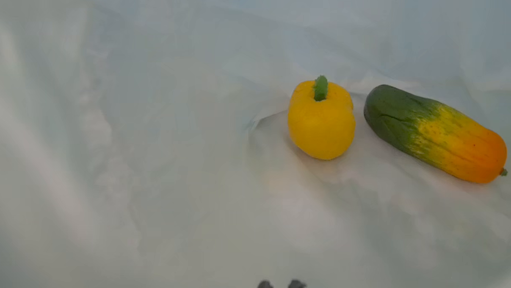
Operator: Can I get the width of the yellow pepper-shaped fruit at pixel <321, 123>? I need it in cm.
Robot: About 6.1 cm.
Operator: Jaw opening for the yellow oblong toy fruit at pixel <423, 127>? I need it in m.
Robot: Approximately 0.051 m.
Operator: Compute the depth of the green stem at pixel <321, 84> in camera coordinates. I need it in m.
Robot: About 0.269 m.
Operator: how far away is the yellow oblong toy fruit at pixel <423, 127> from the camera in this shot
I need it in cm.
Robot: Depth: 25.5 cm.
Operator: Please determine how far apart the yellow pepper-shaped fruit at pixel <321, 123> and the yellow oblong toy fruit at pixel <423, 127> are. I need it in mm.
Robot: 90 mm or so.
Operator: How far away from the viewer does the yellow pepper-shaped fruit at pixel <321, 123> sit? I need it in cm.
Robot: It's roughly 26.0 cm from the lens.
